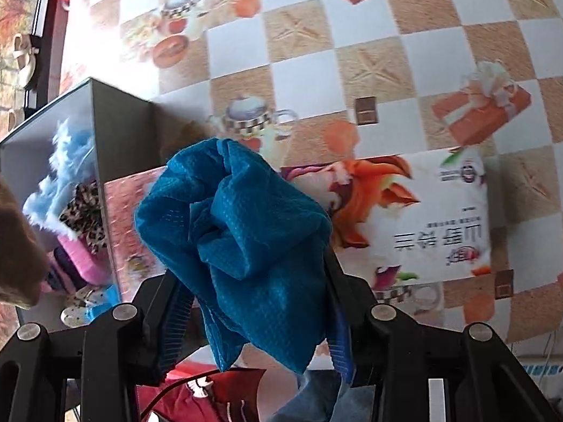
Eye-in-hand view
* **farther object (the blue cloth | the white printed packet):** the white printed packet
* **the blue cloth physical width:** 46 millimeters
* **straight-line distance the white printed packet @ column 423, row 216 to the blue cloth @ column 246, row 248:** 164 millimeters
